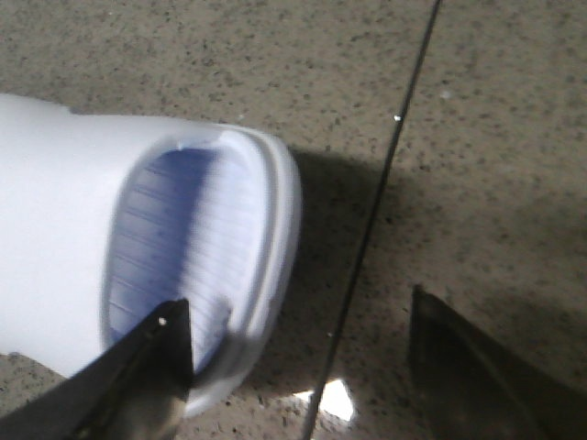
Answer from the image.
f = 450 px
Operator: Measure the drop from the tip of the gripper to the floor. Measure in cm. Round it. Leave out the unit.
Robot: 6
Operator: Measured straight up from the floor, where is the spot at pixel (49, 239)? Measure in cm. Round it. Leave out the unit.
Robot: 9
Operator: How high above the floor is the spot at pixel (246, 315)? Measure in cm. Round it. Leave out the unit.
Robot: 7
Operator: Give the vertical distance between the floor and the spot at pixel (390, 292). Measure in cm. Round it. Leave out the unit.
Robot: 0
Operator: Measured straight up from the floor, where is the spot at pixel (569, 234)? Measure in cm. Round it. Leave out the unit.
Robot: 0
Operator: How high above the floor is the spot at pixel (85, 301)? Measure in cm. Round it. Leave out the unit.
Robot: 9
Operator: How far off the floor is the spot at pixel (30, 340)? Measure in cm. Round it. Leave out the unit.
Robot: 8
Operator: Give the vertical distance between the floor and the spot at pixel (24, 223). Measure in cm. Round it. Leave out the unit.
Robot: 9
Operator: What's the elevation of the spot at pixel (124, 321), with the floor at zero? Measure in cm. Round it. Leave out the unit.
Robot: 7
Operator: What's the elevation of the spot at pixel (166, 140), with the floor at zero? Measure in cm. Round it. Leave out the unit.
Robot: 8
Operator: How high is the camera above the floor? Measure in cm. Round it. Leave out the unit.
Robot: 17
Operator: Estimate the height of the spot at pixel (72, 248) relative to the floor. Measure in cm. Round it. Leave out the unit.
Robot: 9
